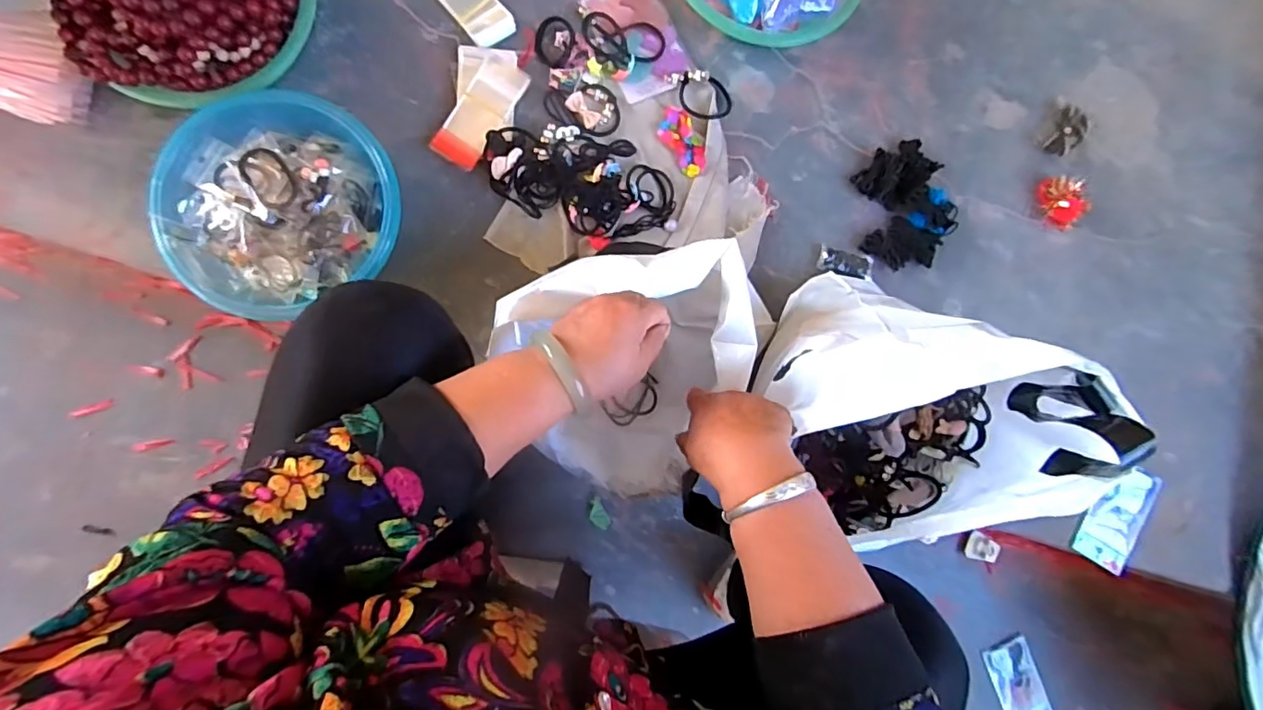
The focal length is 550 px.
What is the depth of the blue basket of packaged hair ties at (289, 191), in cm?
56.6
